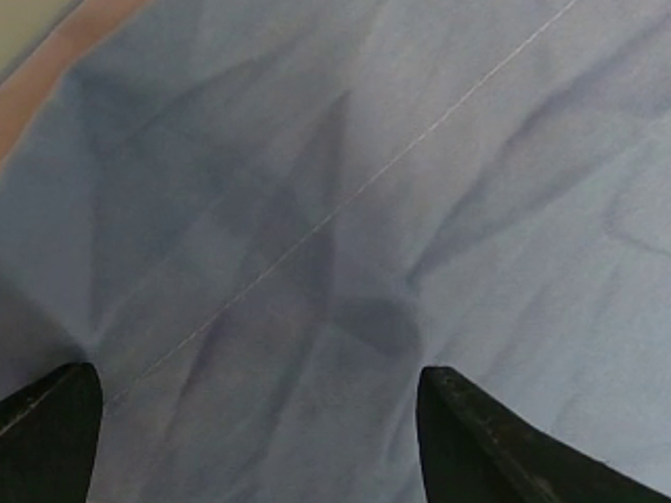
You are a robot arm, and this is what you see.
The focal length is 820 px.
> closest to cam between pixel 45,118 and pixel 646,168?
Pixel 45,118.
